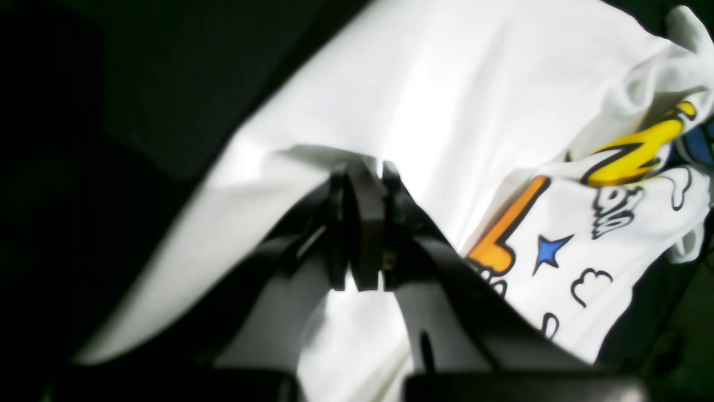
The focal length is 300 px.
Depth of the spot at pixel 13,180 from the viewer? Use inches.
About 3.0 in

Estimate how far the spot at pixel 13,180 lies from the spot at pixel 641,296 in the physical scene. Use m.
About 0.399 m

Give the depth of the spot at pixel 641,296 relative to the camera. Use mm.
About 267 mm

